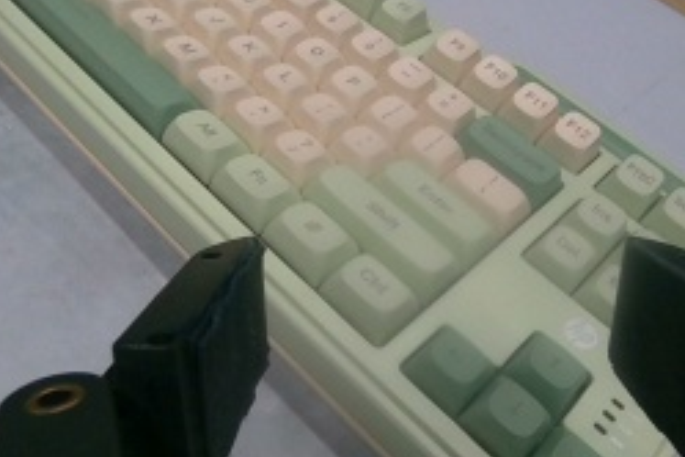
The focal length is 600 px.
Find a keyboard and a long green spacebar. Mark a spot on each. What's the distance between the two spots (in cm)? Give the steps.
Keyboard: at (298, 117), depth ≈ 19.6 cm
Long green spacebar: at (133, 75), depth ≈ 18.7 cm
Gap in the image plane ≈ 5.2 cm
Depth gap = 19.6 − 18.7 = 0.9 cm
Distance = √(gap in the image plane² + depth gap²) = √(5.2² + 0.9²) = 5.3 cm
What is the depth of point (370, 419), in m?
0.15
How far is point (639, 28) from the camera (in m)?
0.37
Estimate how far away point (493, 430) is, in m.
0.14
